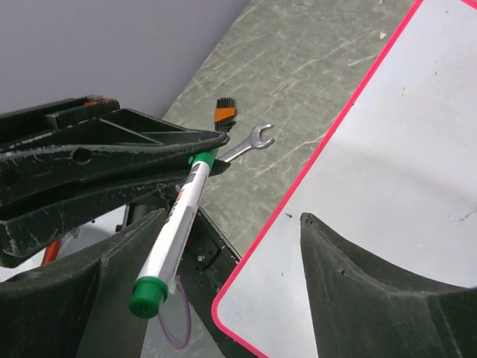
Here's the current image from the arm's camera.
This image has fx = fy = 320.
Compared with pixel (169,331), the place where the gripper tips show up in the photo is higher.
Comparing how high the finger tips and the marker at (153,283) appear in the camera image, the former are higher.
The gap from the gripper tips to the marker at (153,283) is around 2 inches.
